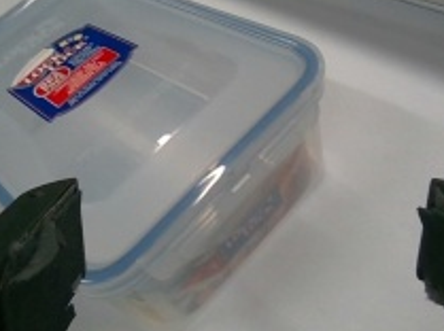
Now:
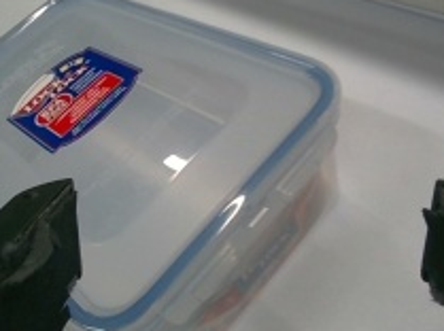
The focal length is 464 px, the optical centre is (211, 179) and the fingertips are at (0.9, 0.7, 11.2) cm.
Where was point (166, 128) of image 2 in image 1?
[154, 103]
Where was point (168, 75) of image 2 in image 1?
[161, 52]
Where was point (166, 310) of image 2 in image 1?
[151, 265]
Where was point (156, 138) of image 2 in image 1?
[144, 113]
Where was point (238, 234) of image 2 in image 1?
[221, 198]
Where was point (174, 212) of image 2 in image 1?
[158, 178]
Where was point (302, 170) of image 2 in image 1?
[285, 141]
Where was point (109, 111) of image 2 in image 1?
[105, 83]
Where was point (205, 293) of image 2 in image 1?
[188, 253]
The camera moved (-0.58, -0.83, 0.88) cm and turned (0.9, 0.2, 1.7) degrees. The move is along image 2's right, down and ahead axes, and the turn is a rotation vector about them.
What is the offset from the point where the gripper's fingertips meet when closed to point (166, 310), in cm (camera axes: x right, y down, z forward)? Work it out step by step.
In image 1: (151, 265)
Lens distortion: small
Corrected for the turn = (151, 265) rotated by (-0.9, -0.2, -1.7) degrees = (152, 274)
Disparity in y = 274 − 310 = -36 px
Pixels from centre = 274 − 179 = 95 px
Depth = (focal length × move down − pixels from centre × move ahead) / disparity = (464 × (-0.83) − 95 × 0.88) / (-36) = (-385.12 − 83.6) / (-36) = -468.72 / (-36) = 13.0 cm
Right of the camera = (x − centre x) × depth / focal length = (166 − 211) × 13.0 / 464 = -1.3 cm
Down from the camera = (y − centre y) × depth / focal length = (310 − 179) × 13.0 / 464 = 3.7 cm
From the fingertips = (right, down, depth) − fingertips = (-1.3, 3.7, 13.0) − (0.9, 0.7, 11.2) = (-2.2, 3.0, 1.8) cm
Between the fingers? no
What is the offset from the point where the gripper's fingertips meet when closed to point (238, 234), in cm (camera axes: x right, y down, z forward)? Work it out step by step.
In image 1: (221, 198)
Lens distortion: small
Corrected for the turn = (221, 198) rotated by (-0.9, -0.2, -1.7) degrees = (220, 205)
Disparity in y = 205 − 234 = -29 px
Pixels from centre = 205 − 179 = 26 px
Depth = (focal length × move down − pixels from centre × move ahead) / disparity = (464 × (-0.83) − 26 × 0.88) / (-29) = (-385.12 − 22.88) / (-29) = -408 / (-29) = 14.1 cm
Right of the camera = (x − centre x) × depth / focal length = (238 − 211) × 14.1 / 464 = 0.8 cm
Down from the camera = (y − centre y) × depth / focal length = (234 − 179) × 14.1 / 464 = 1.7 cm
From the fingertips = (right, down, depth) − fingertips = (0.8, 1.7, 14.1) − (0.9, 0.7, 11.2) = (-0.1, 1.0, 2.9) cm
Between the fingers? no
